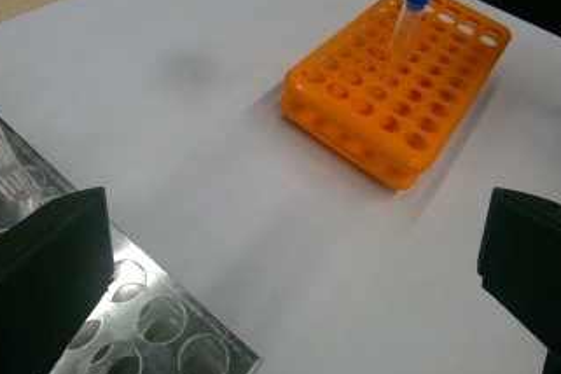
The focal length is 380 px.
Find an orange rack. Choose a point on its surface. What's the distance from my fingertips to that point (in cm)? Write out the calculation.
Where the fingertips would meet: pixel (295, 196), depth ≈ 11.2 cm
Orange rack: pixel (381, 110), depth ≈ 28.1 cm
Ahead = object depth - fingertip depth = 28.1 - 11.2 = 16.9 cm
Right of the fingertips ≈ 8.1 cm
Down from the fingertips ≈ -5.4 cm
Straight-line distance = √(ahead² + right² + down²) = √(16.9² + 8.1² + (-5.4)²) = 19.5 cm
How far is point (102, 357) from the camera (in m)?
0.141
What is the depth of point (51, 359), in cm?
6.7
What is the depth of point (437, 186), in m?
0.312
